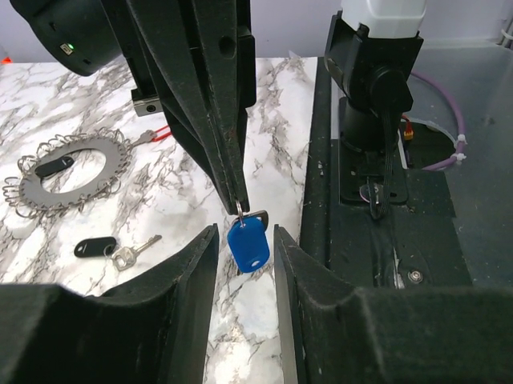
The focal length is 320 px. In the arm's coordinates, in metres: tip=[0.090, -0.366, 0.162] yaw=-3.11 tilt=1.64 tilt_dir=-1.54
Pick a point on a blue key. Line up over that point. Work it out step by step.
Blue key: at (248, 244)
Where the gripper would land: (269, 342)
Gap right in the picture ≈ -0.002 m
Gap up in the picture ≈ 0.011 m
Picture right, in the arm's axes = (cos(yaw), sin(yaw)) = (cos(-3.11), sin(-3.11)) = (-1.000, -0.032)
Picture up, in the arm's axes = (-sin(yaw), cos(yaw)) = (0.032, -1.000)
Move = gap right · picture right + gap up · picture up = -0.002 · (-1.000, -0.032) + 0.011 · (0.032, -1.000) = (0.002, -0.011) m
Goal = tip + move = (0.090, -0.366) + (0.002, -0.011) = (0.092, -0.377) m
Distance to move = √(0.002² + (-0.011)²) = 0.011 m
Lined up before the move (within 0.02 m)? 0.011 < 0.02, so yes
